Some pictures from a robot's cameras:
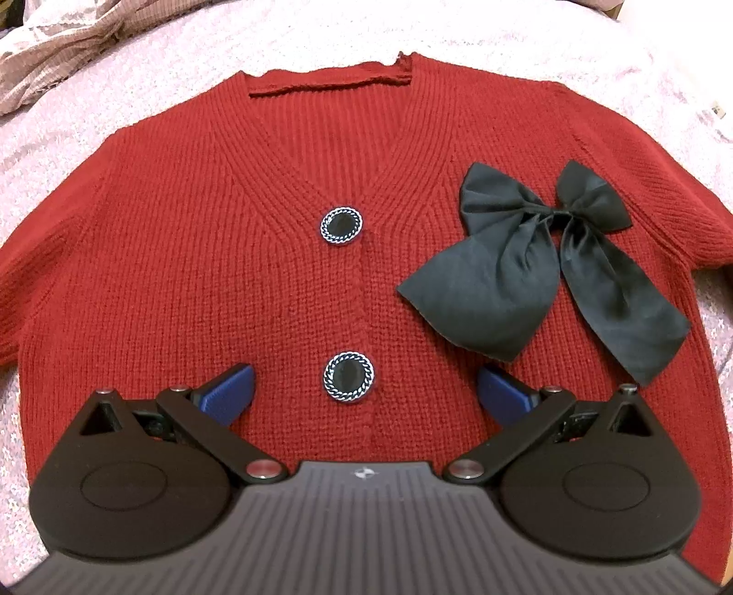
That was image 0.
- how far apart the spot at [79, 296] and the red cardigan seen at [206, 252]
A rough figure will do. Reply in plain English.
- About 9 cm, straight-line.
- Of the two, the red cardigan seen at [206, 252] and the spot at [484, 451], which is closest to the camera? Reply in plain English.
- The spot at [484, 451] is closer to the camera.
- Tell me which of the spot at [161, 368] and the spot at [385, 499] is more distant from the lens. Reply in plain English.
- Farther: the spot at [161, 368]
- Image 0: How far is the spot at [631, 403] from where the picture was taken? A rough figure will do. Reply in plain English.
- Somewhere near 7 cm.
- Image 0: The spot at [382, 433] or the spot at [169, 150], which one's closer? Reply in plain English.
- That's the spot at [382, 433].
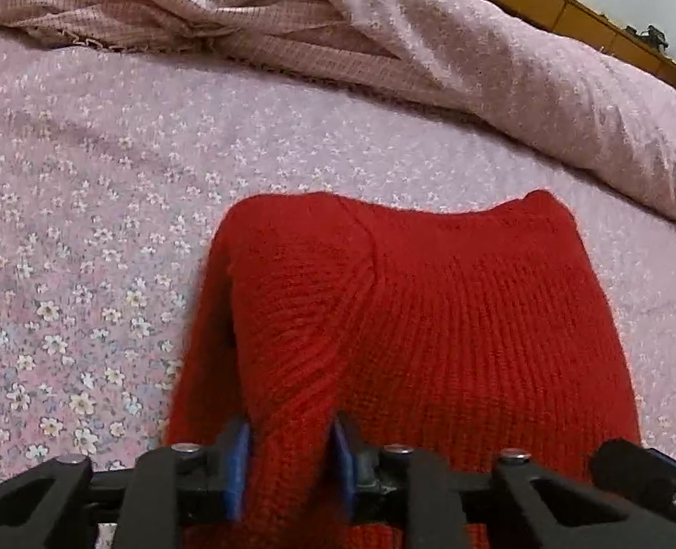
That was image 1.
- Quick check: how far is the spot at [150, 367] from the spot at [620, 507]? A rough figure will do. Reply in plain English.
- My estimate is 20 cm.
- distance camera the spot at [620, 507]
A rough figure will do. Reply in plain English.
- It's roughly 7 cm from the lens.
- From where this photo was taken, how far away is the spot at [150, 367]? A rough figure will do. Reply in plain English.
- The spot at [150, 367] sits about 23 cm away.
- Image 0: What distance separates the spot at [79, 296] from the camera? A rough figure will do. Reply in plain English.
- Its depth is about 15 cm.
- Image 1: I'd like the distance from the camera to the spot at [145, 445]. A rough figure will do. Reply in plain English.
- Depth: 20 cm.
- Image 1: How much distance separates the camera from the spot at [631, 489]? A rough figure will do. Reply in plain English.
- I'd say 15 cm.
